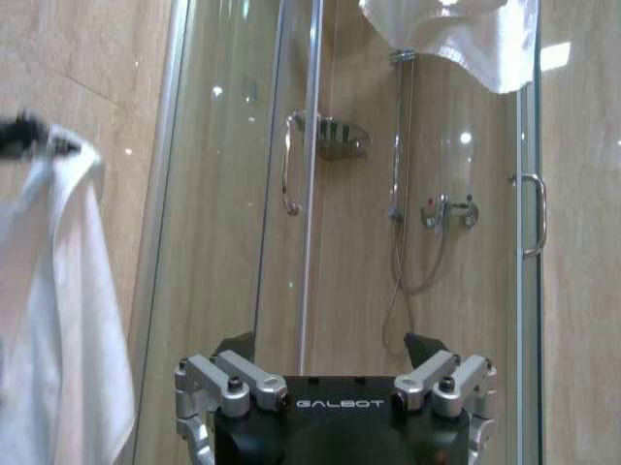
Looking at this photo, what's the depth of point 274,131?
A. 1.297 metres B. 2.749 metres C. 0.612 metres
C. 0.612 metres
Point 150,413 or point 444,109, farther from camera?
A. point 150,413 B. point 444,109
B. point 444,109
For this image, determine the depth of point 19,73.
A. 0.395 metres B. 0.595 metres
B. 0.595 metres
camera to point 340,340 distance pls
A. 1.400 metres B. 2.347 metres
A. 1.400 metres
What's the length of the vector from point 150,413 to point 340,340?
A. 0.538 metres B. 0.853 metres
B. 0.853 metres
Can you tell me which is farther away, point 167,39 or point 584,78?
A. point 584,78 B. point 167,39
A. point 584,78
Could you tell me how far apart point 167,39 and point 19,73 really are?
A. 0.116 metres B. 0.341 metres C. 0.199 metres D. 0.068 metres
B. 0.341 metres
